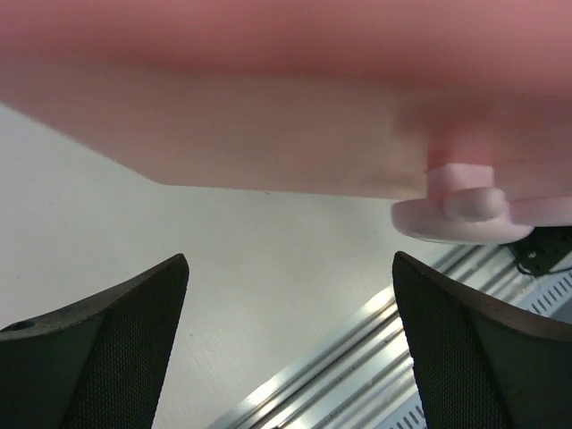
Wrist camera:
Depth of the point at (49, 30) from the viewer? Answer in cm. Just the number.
8.9
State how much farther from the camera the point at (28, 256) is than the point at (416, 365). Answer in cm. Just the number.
34.7
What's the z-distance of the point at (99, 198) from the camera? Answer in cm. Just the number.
48.7
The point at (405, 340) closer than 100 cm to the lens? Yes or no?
Yes.
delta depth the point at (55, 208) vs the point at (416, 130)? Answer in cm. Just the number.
36.9
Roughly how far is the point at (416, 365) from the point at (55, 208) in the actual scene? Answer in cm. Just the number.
52.0
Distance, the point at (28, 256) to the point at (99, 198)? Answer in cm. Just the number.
11.9
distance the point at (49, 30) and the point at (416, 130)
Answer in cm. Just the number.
10.7
